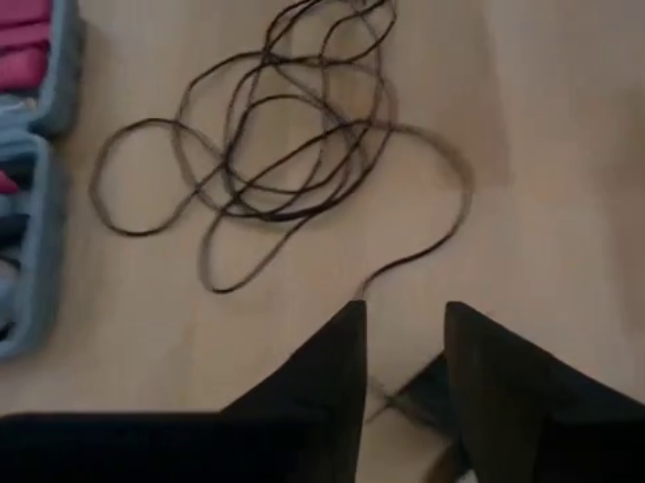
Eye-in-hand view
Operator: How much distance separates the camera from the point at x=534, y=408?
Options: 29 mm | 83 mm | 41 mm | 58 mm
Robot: 58 mm
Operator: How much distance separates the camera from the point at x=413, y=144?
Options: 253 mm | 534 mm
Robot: 253 mm
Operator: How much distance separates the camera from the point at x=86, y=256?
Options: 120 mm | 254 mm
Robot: 254 mm
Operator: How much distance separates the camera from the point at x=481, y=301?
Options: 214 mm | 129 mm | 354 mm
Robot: 214 mm
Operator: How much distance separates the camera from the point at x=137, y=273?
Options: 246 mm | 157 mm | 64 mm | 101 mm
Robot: 246 mm
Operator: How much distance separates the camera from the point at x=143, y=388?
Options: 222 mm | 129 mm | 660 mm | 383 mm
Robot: 222 mm
